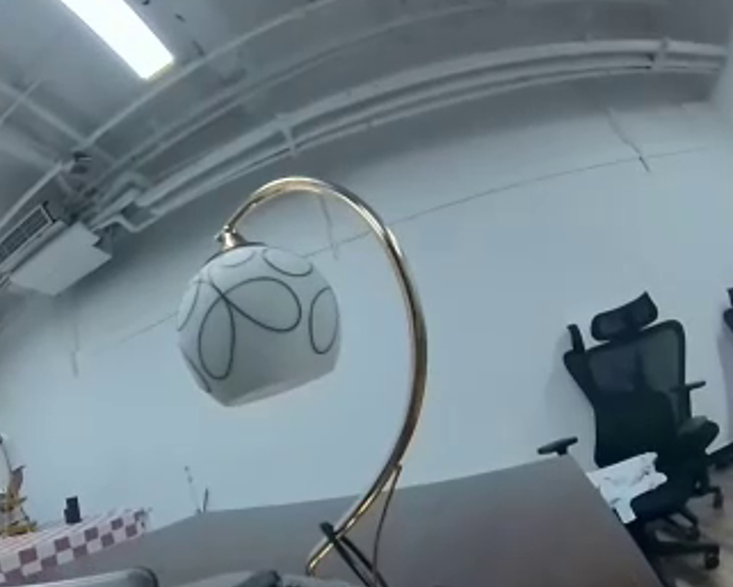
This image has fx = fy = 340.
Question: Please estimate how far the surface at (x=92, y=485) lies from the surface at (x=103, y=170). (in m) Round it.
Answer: About 2.6 m

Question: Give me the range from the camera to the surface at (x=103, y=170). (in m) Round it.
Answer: About 2.1 m

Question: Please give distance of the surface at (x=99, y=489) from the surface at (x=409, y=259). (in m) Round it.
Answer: About 3.0 m

